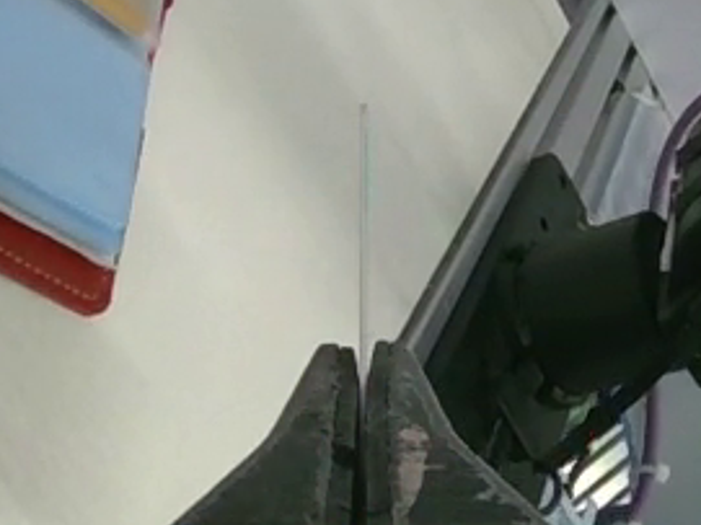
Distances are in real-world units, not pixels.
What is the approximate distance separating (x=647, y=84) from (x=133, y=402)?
497 mm

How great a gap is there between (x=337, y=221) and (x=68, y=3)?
4.92 inches

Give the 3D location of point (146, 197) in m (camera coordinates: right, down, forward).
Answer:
(-0.055, -0.018, 0.306)

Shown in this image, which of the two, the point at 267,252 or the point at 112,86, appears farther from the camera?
the point at 267,252

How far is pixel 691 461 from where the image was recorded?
56.7cm

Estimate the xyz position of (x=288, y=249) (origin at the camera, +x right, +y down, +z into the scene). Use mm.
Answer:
(-19, -4, 352)

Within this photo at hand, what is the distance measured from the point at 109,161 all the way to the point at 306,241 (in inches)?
3.63

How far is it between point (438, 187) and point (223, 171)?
127mm

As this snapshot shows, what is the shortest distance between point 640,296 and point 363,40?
141 millimetres

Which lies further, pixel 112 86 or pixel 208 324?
pixel 208 324

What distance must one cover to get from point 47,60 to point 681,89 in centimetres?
51.9

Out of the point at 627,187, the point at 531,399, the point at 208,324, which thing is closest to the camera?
the point at 208,324

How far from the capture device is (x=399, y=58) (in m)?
0.445

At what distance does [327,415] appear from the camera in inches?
4.52

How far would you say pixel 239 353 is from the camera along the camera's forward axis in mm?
319

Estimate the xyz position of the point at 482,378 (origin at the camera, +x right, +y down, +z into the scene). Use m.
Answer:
(0.048, 0.042, 0.408)

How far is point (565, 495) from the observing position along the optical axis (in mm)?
441

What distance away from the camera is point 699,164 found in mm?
387

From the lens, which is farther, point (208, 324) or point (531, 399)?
point (531, 399)

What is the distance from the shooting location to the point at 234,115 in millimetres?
348

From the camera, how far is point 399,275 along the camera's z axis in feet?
1.311

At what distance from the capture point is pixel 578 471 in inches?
17.75

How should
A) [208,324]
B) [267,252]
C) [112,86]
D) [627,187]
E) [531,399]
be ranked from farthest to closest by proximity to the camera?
[627,187], [531,399], [267,252], [208,324], [112,86]
